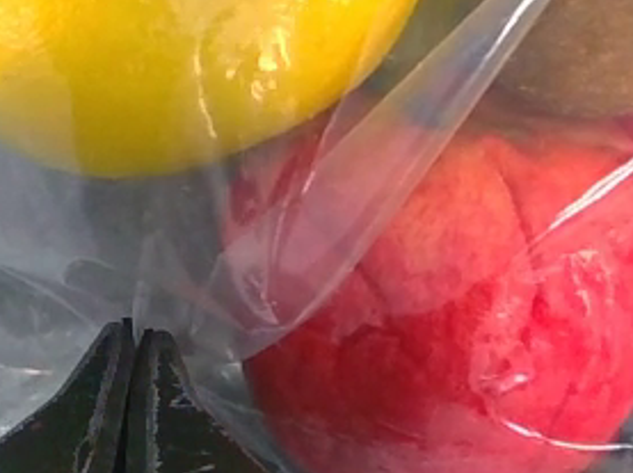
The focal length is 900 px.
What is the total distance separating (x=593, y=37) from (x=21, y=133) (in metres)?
0.082

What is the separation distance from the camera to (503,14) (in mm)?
135

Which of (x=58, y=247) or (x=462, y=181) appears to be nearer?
(x=462, y=181)

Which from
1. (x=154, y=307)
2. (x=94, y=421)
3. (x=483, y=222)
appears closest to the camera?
(x=94, y=421)

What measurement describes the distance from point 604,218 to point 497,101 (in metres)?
0.022

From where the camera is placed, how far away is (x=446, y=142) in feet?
0.430

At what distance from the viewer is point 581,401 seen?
0.130 m

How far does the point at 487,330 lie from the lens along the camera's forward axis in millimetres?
125

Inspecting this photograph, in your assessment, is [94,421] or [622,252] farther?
[622,252]

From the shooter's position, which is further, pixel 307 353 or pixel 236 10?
pixel 307 353

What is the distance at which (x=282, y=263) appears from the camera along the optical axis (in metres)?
0.133

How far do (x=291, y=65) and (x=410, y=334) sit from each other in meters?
0.040

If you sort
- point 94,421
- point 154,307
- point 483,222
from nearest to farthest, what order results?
1. point 94,421
2. point 483,222
3. point 154,307

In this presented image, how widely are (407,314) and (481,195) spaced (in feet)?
0.063

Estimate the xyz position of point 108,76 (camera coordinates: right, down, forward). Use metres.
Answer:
(-0.025, -0.020, 0.107)

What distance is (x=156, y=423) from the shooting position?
3.88 inches

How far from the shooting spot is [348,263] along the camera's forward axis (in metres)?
0.129

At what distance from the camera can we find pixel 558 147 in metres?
0.133

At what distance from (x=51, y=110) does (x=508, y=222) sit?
0.208ft

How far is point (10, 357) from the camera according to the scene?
16.4 centimetres

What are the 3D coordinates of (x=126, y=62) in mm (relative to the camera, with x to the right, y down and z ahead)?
(-23, -21, 107)

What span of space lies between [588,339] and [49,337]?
93 mm

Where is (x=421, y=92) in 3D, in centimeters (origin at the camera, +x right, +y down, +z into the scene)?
(1.5, -2.1, 13.4)
